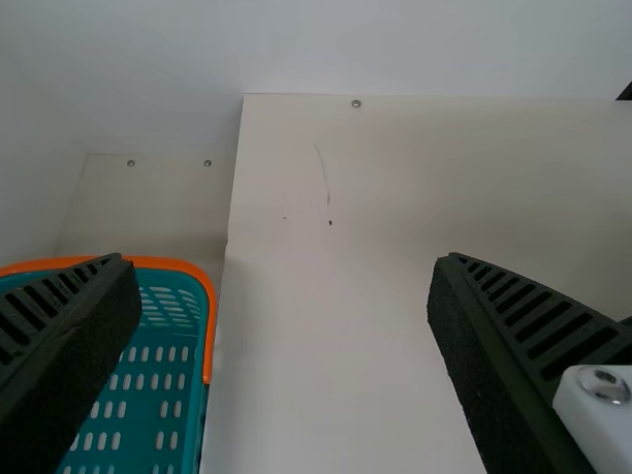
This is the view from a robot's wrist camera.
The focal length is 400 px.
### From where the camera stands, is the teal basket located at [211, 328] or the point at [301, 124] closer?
The teal basket located at [211, 328].

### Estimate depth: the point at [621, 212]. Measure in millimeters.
Roughly 519 millimeters.

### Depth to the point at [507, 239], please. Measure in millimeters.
Roughly 499 millimeters.

